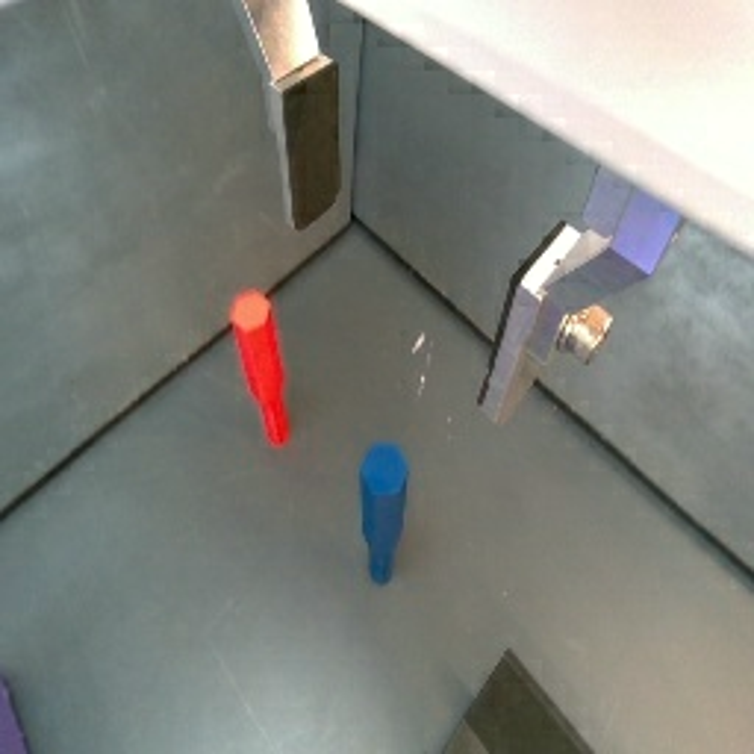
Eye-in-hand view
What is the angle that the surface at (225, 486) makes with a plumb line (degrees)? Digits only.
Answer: 90
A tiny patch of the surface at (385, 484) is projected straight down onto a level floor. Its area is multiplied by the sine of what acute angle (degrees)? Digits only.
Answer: 87
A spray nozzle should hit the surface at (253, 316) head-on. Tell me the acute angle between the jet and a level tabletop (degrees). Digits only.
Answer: 87
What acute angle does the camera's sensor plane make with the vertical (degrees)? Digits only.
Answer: 53
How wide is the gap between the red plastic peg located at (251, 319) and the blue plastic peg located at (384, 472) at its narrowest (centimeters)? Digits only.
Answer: 8.3
